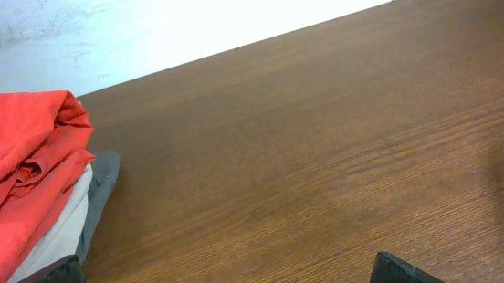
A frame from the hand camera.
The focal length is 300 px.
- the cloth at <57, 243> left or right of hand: Left
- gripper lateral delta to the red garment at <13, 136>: Left: 6.6 in
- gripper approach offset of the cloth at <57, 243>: 4.6 in
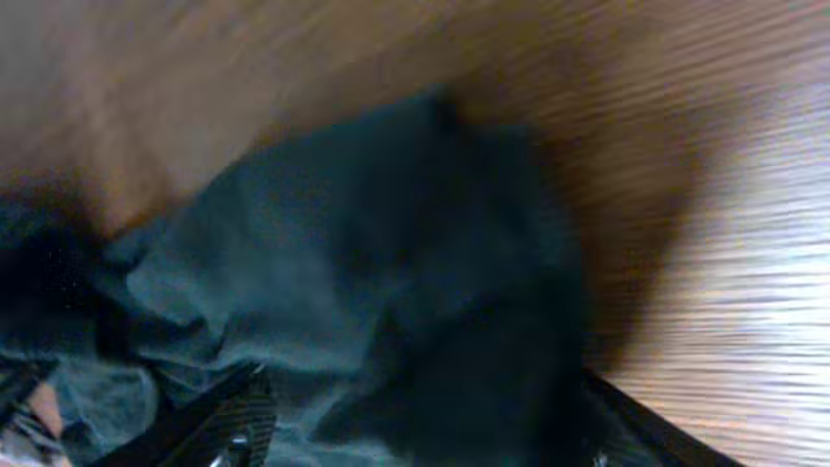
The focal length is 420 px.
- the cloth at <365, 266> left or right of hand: Left
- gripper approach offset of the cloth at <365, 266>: 0.5 in
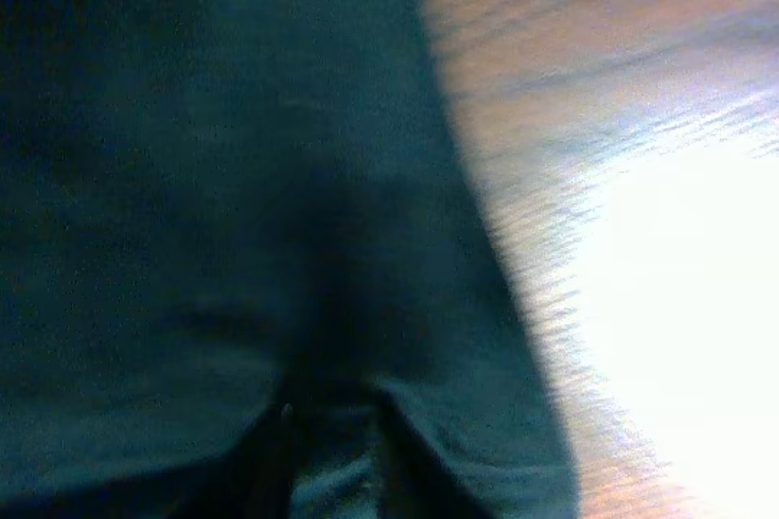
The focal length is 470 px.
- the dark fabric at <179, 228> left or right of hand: Left
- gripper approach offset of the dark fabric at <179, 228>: 0.3 in
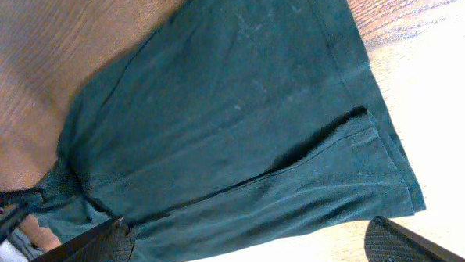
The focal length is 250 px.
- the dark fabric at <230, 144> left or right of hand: Left
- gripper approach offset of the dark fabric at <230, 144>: 6.7 in
